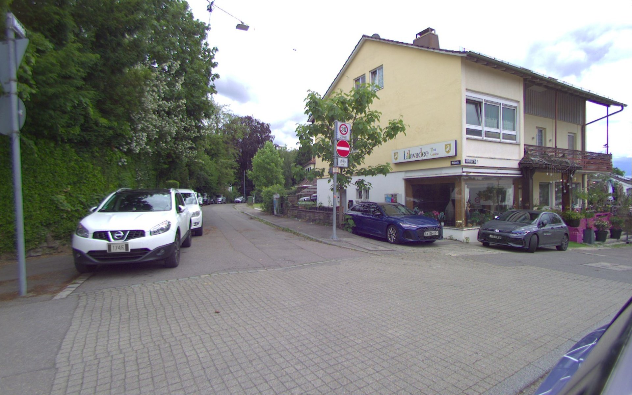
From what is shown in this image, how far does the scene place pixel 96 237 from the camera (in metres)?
5.76

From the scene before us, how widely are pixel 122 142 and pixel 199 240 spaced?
377 centimetres

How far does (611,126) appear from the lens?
1999cm

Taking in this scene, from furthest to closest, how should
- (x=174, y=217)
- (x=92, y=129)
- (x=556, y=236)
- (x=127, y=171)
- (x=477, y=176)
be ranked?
(x=477, y=176)
(x=556, y=236)
(x=127, y=171)
(x=92, y=129)
(x=174, y=217)

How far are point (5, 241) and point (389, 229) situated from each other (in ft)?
34.4

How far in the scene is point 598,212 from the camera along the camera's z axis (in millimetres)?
18366

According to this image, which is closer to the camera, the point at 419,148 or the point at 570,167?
the point at 419,148

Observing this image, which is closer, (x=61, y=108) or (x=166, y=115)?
(x=61, y=108)

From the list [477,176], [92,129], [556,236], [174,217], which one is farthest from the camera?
[477,176]

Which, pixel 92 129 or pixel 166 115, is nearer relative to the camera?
pixel 92 129

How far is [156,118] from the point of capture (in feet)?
42.0

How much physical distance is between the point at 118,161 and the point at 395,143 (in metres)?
11.8

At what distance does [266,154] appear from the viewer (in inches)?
1760

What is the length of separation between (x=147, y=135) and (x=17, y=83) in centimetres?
783

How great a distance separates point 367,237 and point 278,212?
10.1 m

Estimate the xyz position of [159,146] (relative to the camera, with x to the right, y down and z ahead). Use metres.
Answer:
(-6.25, -1.85, 13.43)

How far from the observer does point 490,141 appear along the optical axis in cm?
1378

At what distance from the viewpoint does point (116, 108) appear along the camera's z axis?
948 centimetres

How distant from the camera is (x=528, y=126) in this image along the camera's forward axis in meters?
17.9

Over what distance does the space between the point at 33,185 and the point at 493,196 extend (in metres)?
17.6

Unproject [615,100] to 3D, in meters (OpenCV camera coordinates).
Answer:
(18.08, -5.35, 19.46)

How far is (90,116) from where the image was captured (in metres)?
8.44

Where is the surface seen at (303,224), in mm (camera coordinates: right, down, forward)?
(-390, 1373, 15033)
